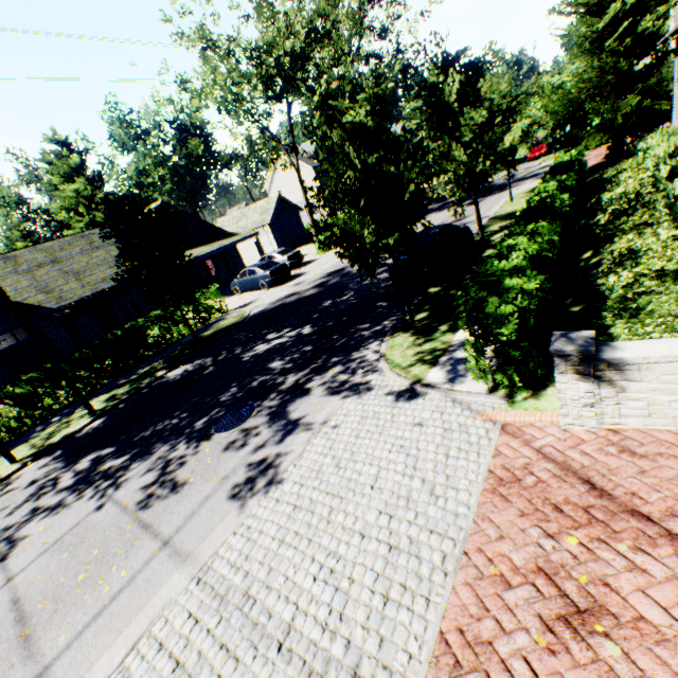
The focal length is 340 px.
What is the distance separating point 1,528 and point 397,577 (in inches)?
362

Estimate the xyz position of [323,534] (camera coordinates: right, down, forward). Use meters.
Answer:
(-0.21, 2.67, 4.63)

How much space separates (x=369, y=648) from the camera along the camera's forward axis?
338 centimetres

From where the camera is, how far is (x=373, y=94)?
6.99 meters

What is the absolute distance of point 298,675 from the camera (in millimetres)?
3365

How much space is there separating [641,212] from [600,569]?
31.0ft

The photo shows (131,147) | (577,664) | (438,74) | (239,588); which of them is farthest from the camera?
(131,147)

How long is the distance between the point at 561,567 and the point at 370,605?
78.9 inches

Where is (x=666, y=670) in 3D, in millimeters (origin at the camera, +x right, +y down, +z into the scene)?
(2393, 2417, 2475)

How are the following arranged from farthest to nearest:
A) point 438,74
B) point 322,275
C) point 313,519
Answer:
point 322,275 > point 438,74 > point 313,519

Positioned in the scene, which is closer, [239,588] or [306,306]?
[239,588]

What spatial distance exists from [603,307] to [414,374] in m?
3.80

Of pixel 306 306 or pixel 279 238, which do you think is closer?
pixel 306 306

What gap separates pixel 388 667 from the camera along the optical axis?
3209mm

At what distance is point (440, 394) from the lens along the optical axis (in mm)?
6453

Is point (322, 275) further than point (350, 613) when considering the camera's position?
Yes

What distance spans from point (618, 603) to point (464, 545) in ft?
4.61

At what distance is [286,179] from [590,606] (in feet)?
184

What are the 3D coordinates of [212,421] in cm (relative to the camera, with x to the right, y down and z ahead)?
(-324, 210, 868)

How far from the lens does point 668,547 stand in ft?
10.1

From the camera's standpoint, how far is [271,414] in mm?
7973

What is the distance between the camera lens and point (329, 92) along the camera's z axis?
7.27m

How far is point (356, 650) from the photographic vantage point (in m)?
3.40
